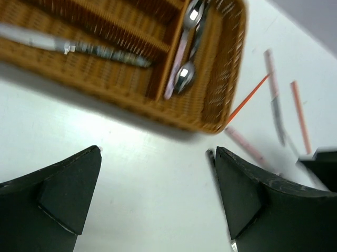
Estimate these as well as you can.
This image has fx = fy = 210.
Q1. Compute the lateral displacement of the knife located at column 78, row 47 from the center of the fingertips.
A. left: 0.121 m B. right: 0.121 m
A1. A

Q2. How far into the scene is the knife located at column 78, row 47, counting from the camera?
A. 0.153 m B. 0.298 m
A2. B

